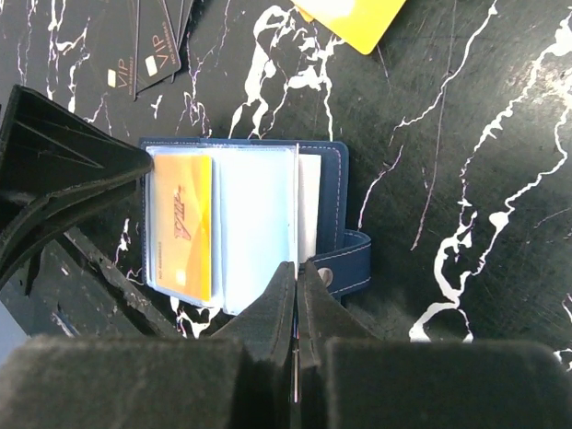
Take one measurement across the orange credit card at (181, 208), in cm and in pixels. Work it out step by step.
True span ≈ 8.2 cm
Endpoints: (181, 293), (182, 154)
Span in the image = sqrt((182 - 181)^2 + (293 - 154)^2) = 139 px
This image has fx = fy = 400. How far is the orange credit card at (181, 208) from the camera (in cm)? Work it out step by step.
Depth = focal length * true span / span in the image = 400 * 8.2 / 139 = 23.6 cm
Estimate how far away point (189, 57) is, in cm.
24.1
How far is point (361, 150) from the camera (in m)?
0.191
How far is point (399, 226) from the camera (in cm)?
18.6
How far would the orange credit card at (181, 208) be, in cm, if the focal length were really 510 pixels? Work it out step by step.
Depth = focal length * true span / span in the image = 510 * 8.2 / 139 = 30.1 cm
